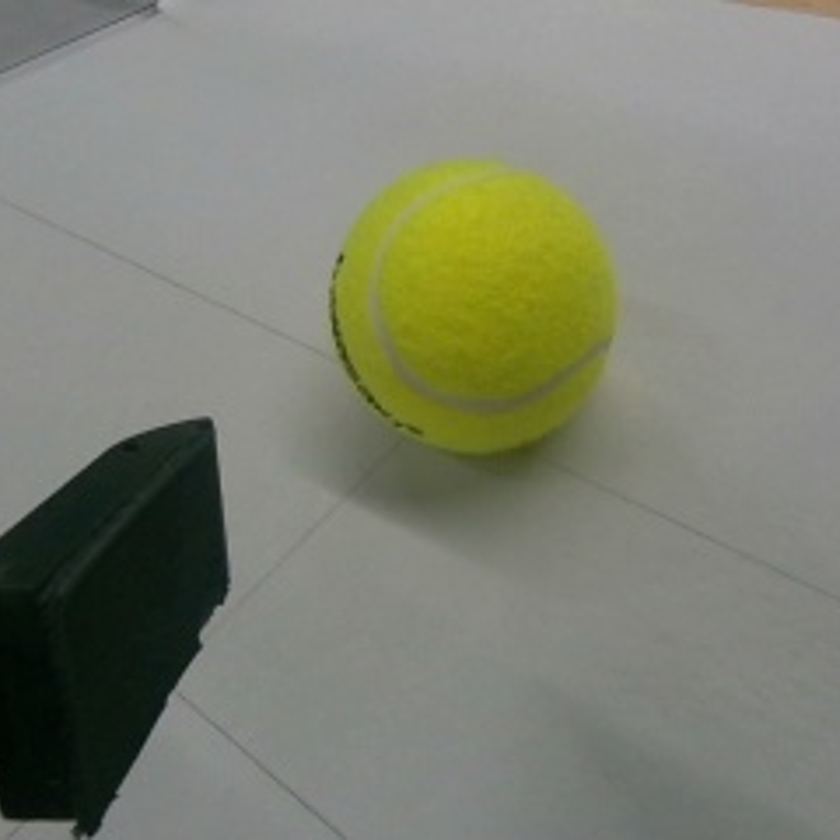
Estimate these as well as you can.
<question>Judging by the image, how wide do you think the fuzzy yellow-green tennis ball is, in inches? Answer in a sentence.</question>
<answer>For the fuzzy yellow-green tennis ball, the width is 2.4 in.</answer>
